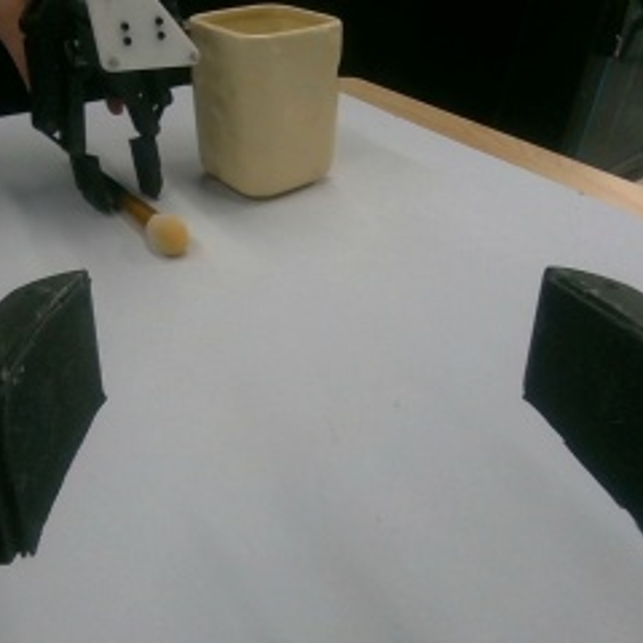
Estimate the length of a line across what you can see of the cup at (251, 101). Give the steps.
Actual size ≈ 9.6 cm
Edge pixels: (197, 105), (336, 95)
Apparent size = √((336 - 197)² + (105 - 95)²) = 139 px
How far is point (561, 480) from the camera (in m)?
0.227
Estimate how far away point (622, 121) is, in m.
1.763
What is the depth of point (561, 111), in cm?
146.0
